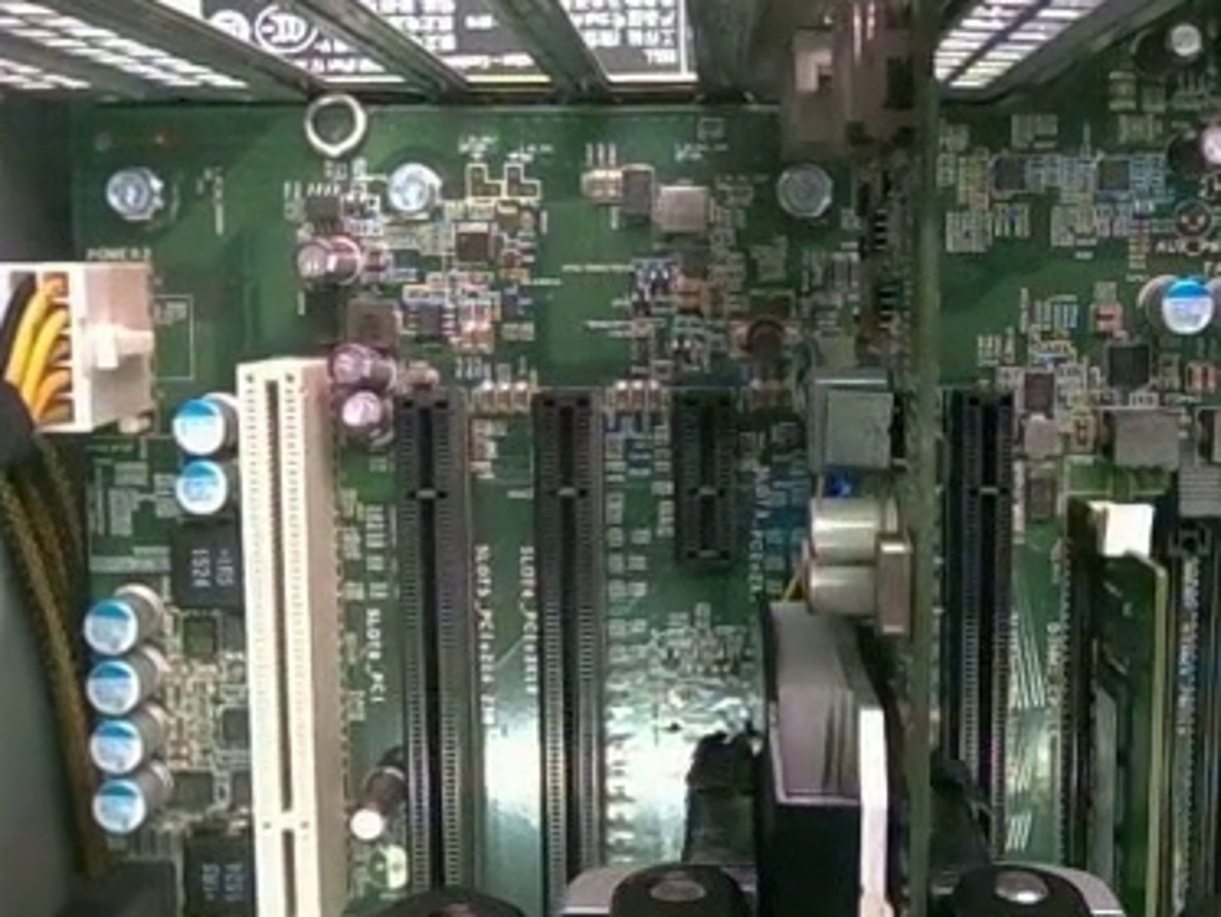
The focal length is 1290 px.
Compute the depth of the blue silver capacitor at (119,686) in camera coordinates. The photo places the blue silver capacitor at (119,686) at a depth of 190 mm.
